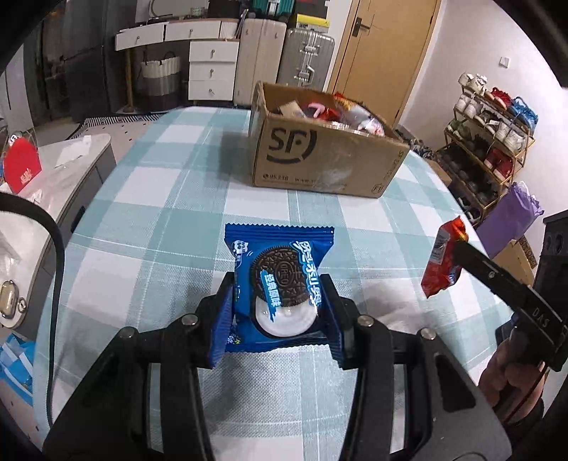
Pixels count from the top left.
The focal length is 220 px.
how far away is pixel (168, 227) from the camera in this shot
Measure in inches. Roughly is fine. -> 10 inches.
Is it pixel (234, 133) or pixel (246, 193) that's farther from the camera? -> Pixel (234, 133).
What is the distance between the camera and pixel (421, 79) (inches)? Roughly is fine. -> 78 inches.
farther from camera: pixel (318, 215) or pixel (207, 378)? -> Pixel (318, 215).
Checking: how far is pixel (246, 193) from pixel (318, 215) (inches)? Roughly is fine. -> 4 inches.
